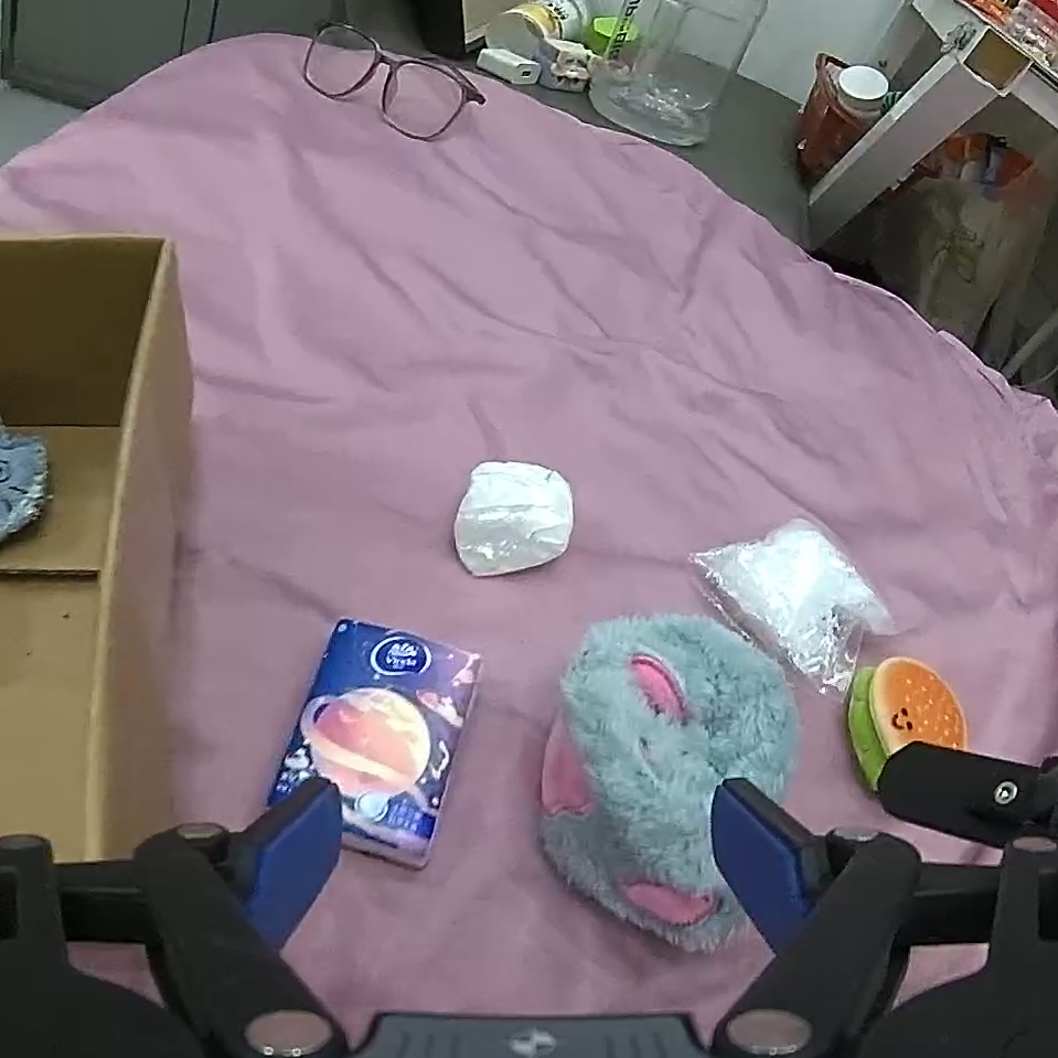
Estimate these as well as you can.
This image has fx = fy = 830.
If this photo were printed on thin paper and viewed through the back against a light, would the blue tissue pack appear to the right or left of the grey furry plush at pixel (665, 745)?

right

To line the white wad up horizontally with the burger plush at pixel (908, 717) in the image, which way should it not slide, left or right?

left

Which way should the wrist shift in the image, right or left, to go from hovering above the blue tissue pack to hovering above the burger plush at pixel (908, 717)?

right

